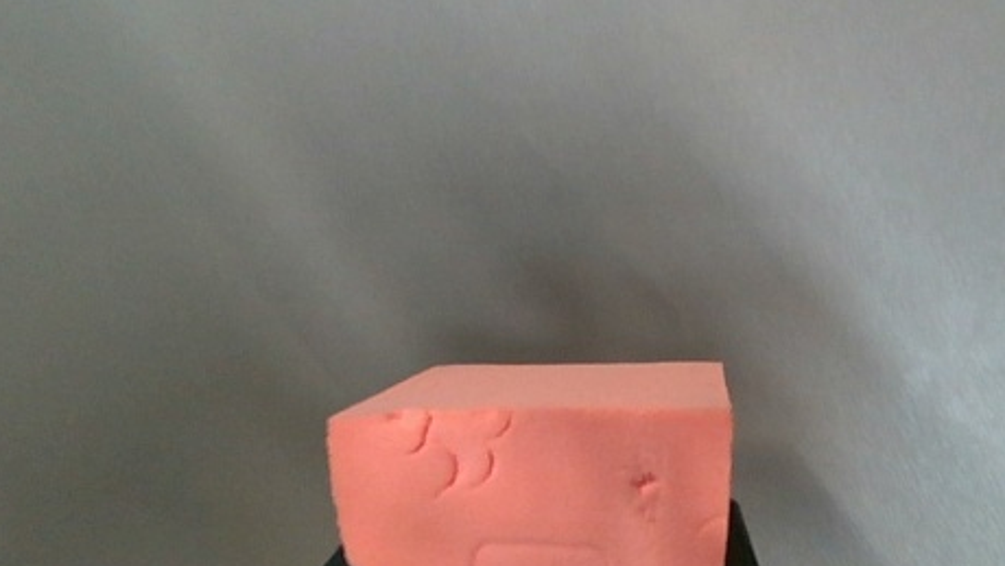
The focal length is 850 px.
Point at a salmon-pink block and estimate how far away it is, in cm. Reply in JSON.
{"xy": [531, 512], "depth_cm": 12.6}
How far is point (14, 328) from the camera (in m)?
0.258
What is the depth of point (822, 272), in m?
0.214
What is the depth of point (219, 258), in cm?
24.6
